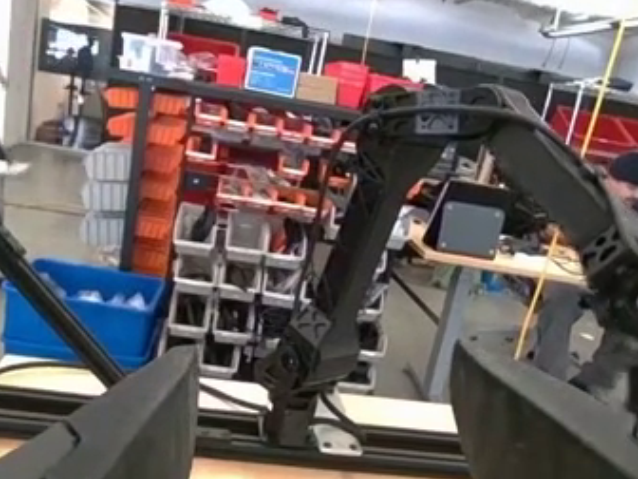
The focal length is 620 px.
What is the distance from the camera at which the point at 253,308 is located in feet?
7.549

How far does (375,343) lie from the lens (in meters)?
2.438

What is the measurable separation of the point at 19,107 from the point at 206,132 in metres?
2.862

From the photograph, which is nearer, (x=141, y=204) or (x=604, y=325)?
(x=604, y=325)

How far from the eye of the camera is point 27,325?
207.4cm

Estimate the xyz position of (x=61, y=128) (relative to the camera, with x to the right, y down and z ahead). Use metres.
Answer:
(-1.913, -0.823, 4.395)

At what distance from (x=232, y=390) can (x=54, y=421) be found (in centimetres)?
24.7

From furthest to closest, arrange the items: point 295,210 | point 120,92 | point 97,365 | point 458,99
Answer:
point 120,92 > point 295,210 > point 97,365 > point 458,99

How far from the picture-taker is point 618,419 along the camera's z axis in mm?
77

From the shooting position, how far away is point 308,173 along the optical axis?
2241 millimetres

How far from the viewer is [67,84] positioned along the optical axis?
436.2 cm

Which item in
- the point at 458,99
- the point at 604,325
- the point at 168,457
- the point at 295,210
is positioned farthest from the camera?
the point at 295,210

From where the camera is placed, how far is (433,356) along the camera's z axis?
279.6 cm

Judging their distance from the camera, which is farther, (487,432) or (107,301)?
(107,301)

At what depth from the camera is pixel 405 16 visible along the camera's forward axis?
4737 mm

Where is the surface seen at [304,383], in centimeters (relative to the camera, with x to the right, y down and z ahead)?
(-1.7, 15.0, 63.9)

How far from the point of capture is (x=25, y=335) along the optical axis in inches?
81.87

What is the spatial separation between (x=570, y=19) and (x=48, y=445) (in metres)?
5.484

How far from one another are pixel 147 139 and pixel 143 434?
253.8 cm

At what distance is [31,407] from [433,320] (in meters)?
3.284

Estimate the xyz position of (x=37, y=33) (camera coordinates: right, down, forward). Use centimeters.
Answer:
(-205.3, -149.6, 430.3)

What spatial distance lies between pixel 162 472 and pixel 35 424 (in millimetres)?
629

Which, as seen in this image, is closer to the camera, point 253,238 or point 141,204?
point 253,238
